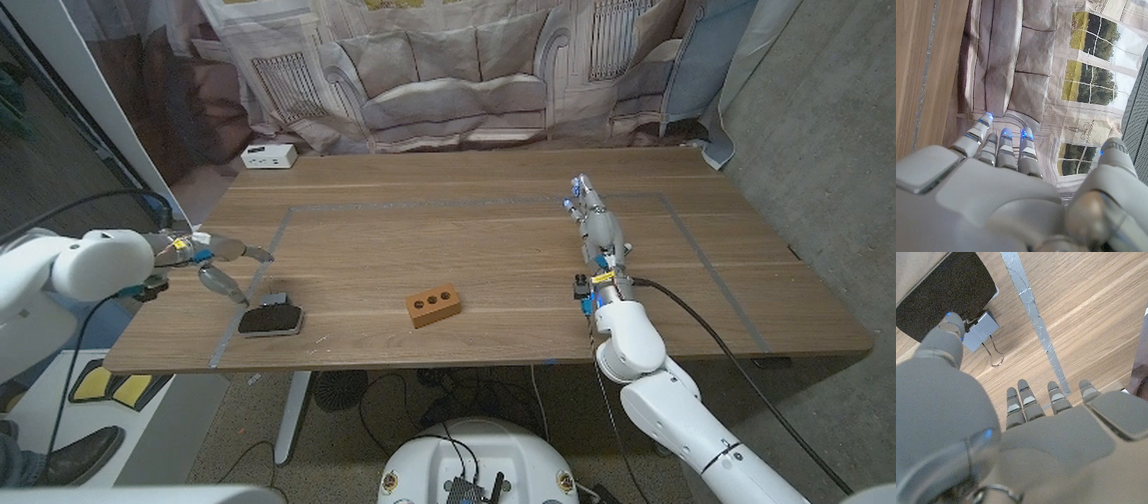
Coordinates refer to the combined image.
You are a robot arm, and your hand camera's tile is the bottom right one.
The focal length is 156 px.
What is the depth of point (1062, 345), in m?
0.32
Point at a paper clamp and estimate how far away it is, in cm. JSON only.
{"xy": [980, 327], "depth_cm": 20.0}
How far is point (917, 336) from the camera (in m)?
0.18
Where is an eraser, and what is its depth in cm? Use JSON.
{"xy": [941, 294], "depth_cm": 16.1}
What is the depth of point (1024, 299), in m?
0.23
